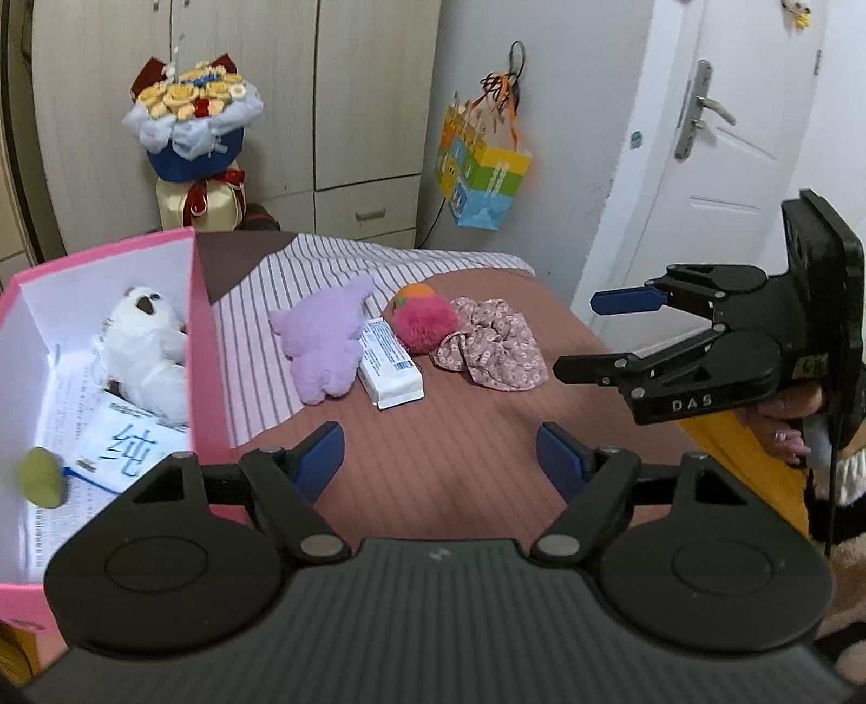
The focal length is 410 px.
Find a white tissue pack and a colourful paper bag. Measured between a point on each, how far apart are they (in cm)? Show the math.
White tissue pack: at (390, 363), depth ≈ 32.4 cm
Colourful paper bag: at (482, 168), depth ≈ 73.8 cm
Gap across the image ≈ 36.8 cm
Depth gap = 73.8 - 32.4 = 41.4 cm
Total distance = √(gap across the image² + depth gap²) = √(36.8² + 41.4²) = 55.4 cm
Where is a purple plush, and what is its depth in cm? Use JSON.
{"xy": [325, 341], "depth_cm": 30.8}
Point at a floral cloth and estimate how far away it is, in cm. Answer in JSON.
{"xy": [493, 346], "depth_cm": 33.5}
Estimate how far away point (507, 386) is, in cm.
34.2
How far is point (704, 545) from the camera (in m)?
0.051
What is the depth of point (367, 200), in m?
1.109
